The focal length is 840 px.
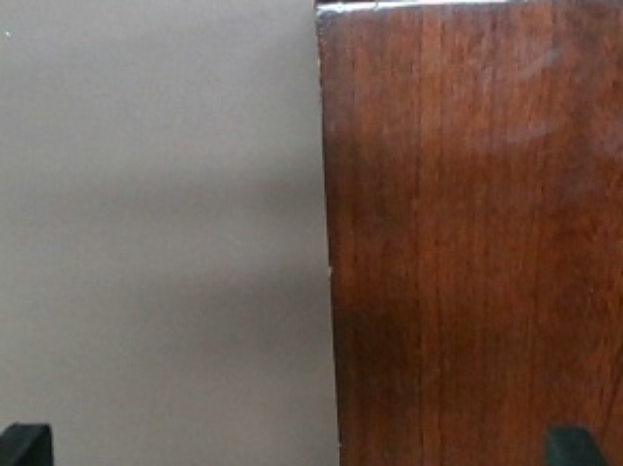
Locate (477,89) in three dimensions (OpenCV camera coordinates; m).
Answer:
(0.068, -0.059, 0.334)

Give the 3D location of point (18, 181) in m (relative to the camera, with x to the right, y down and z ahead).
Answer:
(-0.194, -0.035, 0.560)

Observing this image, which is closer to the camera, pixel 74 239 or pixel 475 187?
pixel 475 187

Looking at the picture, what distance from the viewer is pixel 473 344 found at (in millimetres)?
364

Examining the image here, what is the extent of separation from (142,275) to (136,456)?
0.13 meters

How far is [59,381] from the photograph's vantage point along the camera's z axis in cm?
59.7

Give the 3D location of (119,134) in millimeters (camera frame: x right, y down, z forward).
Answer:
(-126, -66, 551)

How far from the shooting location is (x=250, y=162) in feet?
1.82

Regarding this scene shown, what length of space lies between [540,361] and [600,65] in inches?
5.13

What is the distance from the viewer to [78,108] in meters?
0.55

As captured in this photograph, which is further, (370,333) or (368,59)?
(370,333)

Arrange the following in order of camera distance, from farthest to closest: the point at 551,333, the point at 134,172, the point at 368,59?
1. the point at 134,172
2. the point at 551,333
3. the point at 368,59

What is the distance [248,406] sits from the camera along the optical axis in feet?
1.97

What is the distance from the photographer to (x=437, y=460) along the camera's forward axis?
378mm

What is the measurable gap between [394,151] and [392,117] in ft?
0.05

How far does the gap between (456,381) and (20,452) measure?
0.821 feet

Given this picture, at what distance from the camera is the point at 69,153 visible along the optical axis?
55.5 centimetres

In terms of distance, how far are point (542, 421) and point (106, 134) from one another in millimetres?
331

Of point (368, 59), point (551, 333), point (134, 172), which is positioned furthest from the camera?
point (134, 172)

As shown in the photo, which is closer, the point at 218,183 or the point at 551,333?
the point at 551,333

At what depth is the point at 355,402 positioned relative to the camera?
0.37m

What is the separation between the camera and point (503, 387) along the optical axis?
36.9cm

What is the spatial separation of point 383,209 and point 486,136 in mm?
52
